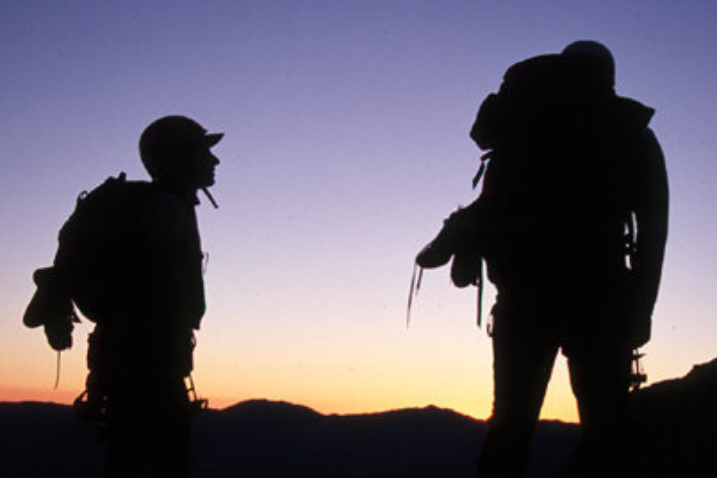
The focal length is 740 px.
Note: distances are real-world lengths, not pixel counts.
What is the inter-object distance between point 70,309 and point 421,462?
77.2m

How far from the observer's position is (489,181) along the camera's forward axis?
2.99 meters

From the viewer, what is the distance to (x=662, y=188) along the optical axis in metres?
2.73

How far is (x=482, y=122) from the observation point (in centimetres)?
305

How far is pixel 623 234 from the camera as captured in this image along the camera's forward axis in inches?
109

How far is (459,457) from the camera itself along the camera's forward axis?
7859 centimetres

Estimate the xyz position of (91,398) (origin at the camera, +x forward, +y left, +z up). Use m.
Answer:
(3.53, 1.25, -0.75)

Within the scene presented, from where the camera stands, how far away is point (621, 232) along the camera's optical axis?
9.09 ft

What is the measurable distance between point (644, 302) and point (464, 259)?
75 cm

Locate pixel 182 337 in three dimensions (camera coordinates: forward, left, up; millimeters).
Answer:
(3384, 795, -449)

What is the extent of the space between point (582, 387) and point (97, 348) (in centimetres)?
221

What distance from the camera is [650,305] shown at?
2728 millimetres

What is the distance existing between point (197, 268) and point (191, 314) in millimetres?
216

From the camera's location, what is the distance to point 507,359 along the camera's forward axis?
9.23 ft

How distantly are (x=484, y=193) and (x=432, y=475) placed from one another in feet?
245

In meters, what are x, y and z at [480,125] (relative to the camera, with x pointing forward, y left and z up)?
(3.06, -0.51, 0.47)

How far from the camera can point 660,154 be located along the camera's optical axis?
2.76m
